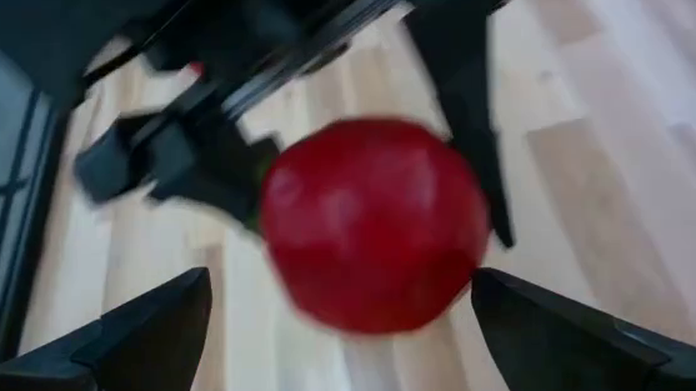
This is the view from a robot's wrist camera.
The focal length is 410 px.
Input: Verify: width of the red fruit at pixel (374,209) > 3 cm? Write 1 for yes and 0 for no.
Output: 1
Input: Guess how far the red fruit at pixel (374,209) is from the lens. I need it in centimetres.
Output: Roughly 11 cm.
